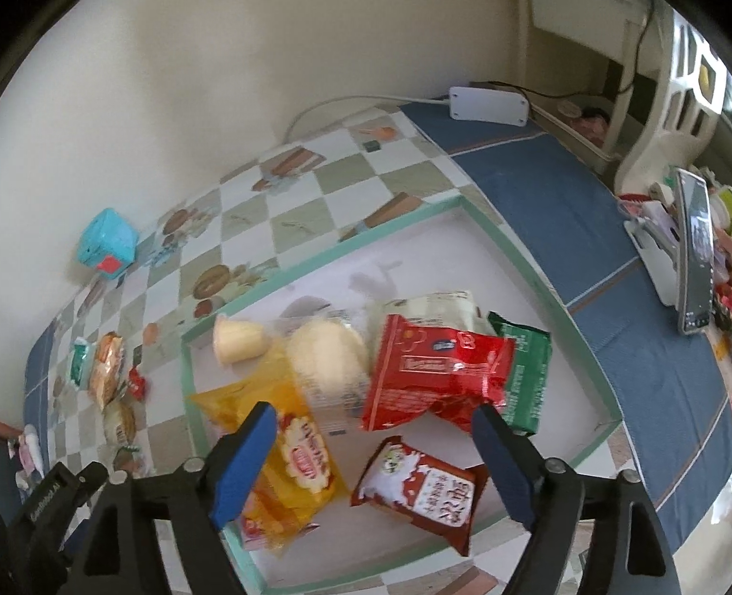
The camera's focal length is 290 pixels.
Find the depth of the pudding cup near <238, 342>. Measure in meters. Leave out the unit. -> 0.210
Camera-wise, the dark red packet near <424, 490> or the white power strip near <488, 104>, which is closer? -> dark red packet
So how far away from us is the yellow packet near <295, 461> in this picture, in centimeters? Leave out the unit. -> 12.6
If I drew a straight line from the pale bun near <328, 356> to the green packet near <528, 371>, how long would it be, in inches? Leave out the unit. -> 5.1
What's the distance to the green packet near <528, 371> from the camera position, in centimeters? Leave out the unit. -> 16.4
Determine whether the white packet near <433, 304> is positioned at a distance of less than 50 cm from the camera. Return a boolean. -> True
